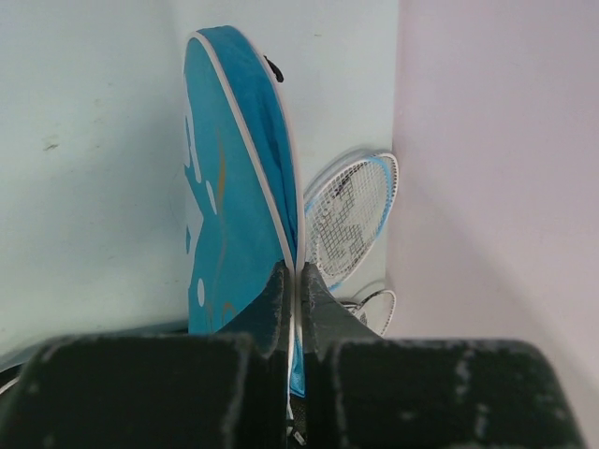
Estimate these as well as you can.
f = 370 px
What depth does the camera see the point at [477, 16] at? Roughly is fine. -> 45 cm
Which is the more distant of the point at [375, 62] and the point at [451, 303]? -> the point at [451, 303]
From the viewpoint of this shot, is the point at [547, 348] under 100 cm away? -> yes
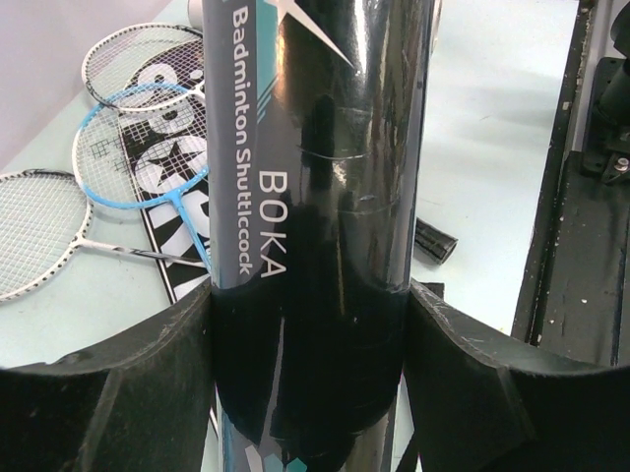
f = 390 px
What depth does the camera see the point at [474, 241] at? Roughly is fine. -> 40 cm
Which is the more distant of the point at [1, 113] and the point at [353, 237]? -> the point at [1, 113]
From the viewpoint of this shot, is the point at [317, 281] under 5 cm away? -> no
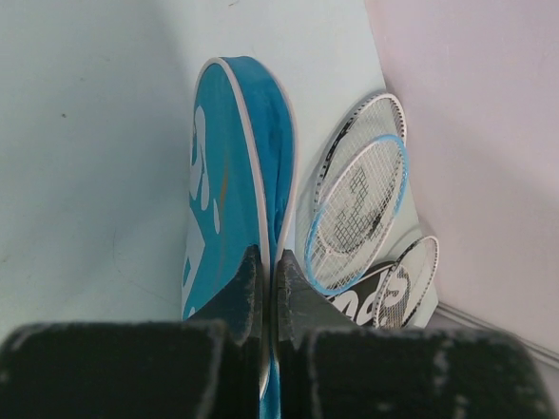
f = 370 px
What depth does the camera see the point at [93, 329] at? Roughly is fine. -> 3 cm
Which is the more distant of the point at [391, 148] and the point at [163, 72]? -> the point at [391, 148]
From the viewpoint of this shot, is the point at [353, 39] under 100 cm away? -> yes
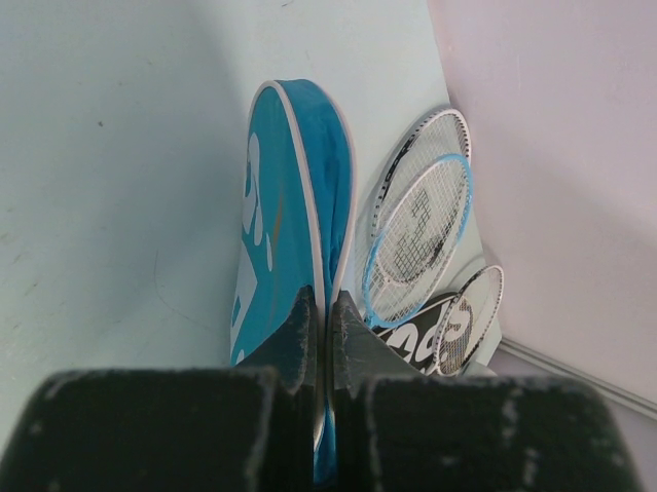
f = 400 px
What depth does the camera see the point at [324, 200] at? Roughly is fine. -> 14 cm
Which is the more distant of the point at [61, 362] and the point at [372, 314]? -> the point at [372, 314]
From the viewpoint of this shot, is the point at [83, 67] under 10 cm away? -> no
